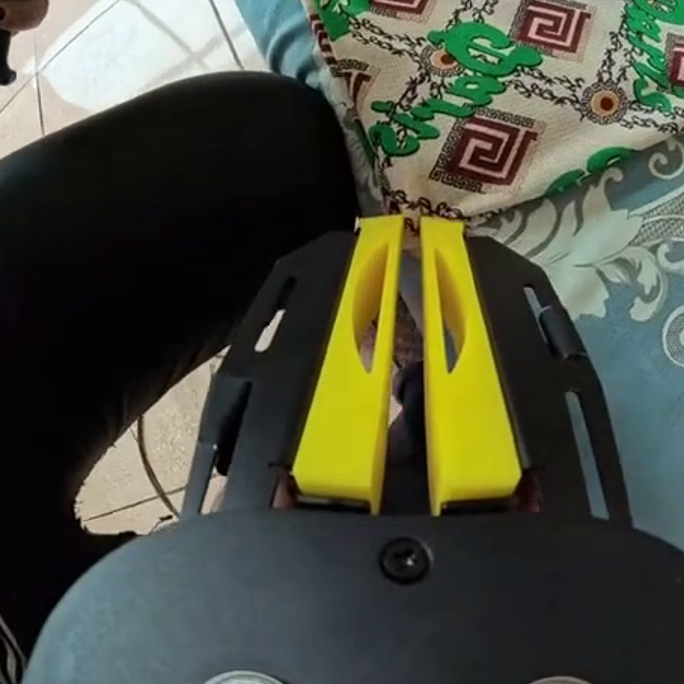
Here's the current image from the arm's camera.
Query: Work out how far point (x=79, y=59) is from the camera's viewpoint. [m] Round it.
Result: That's 0.99 m.
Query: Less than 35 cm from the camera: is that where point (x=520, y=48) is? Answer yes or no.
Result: Yes
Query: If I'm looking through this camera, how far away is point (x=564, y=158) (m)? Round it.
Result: About 0.21 m.
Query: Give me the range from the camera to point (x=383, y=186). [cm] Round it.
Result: 25 cm, roughly.
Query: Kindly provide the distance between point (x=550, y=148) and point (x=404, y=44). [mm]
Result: It's about 117 mm.
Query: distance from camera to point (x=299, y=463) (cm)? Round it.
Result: That's 7 cm.
